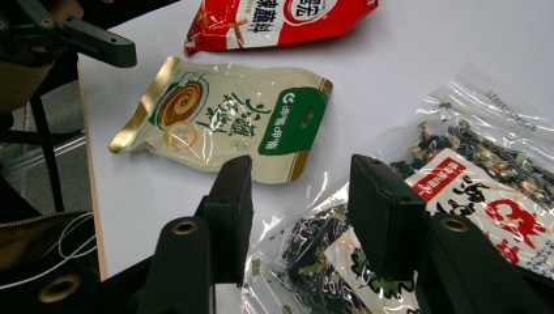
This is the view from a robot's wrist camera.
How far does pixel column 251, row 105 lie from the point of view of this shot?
about 10.4 in
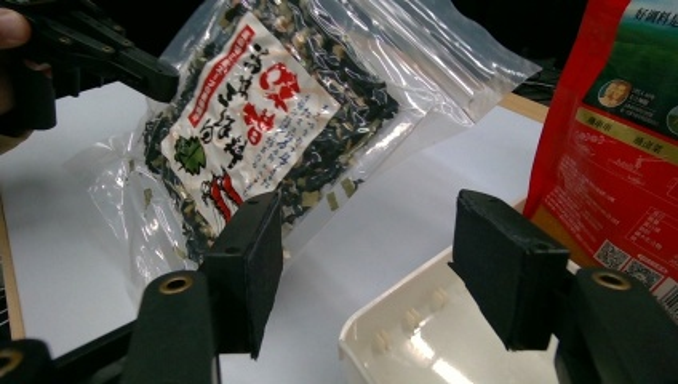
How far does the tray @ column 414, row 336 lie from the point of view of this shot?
about 9.0 in
